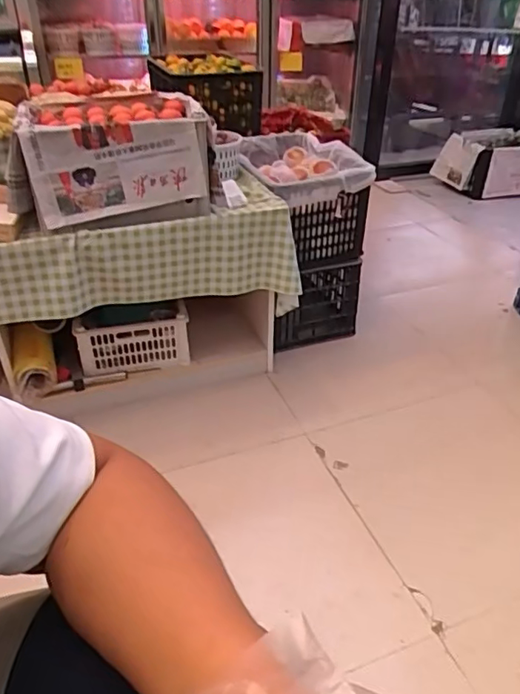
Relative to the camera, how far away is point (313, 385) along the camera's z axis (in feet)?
5.327

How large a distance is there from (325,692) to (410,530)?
1163mm

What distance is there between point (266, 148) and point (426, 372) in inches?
35.59

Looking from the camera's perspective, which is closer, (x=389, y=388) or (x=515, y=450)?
(x=515, y=450)

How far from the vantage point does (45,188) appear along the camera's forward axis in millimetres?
1188

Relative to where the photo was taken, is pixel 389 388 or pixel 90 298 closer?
pixel 90 298

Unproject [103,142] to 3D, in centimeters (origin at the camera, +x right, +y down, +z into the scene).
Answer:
(-34.3, -44.7, 119.8)

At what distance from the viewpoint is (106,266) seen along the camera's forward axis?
4.266 feet

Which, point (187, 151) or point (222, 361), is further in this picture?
point (222, 361)

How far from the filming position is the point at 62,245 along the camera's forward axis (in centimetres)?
123.4

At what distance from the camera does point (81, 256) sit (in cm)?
126.5

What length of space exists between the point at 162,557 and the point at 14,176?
118.4 cm

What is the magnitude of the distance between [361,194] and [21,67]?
5.546ft

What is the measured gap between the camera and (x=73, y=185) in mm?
1215

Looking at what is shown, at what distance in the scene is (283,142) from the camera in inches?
73.69

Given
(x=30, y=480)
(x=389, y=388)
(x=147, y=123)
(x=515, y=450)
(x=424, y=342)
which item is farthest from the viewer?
(x=424, y=342)

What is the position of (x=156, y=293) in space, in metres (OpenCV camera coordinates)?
(-0.262, -0.136, 1.385)

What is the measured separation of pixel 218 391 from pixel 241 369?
0.098 m

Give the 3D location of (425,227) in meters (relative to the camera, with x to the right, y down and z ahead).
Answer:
(0.760, -0.545, 2.510)

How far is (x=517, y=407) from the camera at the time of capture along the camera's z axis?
5.182 ft

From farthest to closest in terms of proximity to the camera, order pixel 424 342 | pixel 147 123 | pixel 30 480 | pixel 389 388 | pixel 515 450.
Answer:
pixel 424 342 → pixel 389 388 → pixel 515 450 → pixel 147 123 → pixel 30 480

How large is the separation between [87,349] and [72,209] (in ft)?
1.348

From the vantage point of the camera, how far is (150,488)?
32.4 cm
